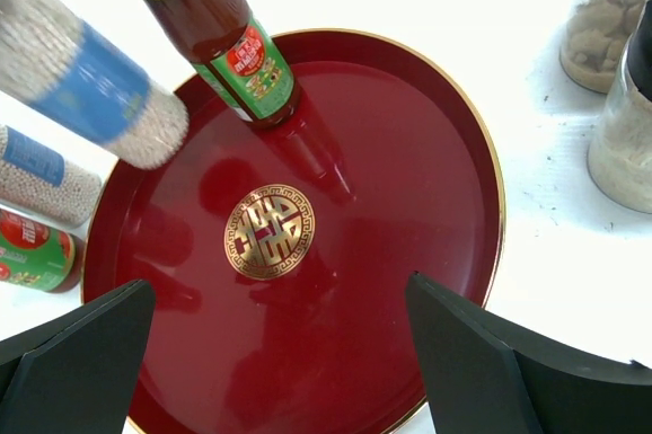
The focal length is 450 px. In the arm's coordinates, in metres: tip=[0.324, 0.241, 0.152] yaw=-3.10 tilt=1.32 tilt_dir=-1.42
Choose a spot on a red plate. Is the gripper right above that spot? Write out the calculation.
Red plate: pixel (381, 328)
Where the gripper would land: (378, 345)
Gap right in the picture ≈ 0.003 m
Gap up in the picture ≈ 0.009 m
Picture right, in the arm's axes = (cos(yaw), sin(yaw)) = (cos(-3.10), sin(-3.10)) = (-0.999, -0.042)
Picture up, in the arm's axes = (-sin(yaw), cos(yaw)) = (0.042, -0.999)
Move = gap right × picture right + gap up × picture up = 0.003 × (-0.999, -0.042) + 0.009 × (0.042, -0.999) = (-0.003, -0.009) m
New position = tip + move = (0.324, 0.241) + (-0.003, -0.009) = (0.321, 0.232) m
Length of the move = √((-0.003)² + (-0.009)²) = 0.009 m
Lined up (within 0.02 m)? 0.009 < 0.02, so yes
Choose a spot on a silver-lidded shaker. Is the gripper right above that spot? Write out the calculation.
Silver-lidded shaker: pixel (77, 74)
Where the gripper would land: (378, 345)
Gap right in the picture ≈ -0.108 m
Gap up in the picture ≈ 0.125 m
Picture right, in the arm's axes = (cos(yaw), sin(yaw)) = (cos(-3.10), sin(-3.10)) = (-0.999, -0.042)
Picture up, in the arm's axes = (-sin(yaw), cos(yaw)) = (0.042, -0.999)
Move = gap right × picture right + gap up × picture up = -0.108 × (-0.999, -0.042) + 0.125 × (0.042, -0.999) = (0.113, -0.120) m
New position = tip + move = (0.324, 0.241) + (0.113, -0.120) = (0.437, 0.121) m
Length of the move = √(0.113² + (-0.120)²) = 0.165 m
Lined up (within 0.02 m)? 0.165 ≥ 0.02, so no
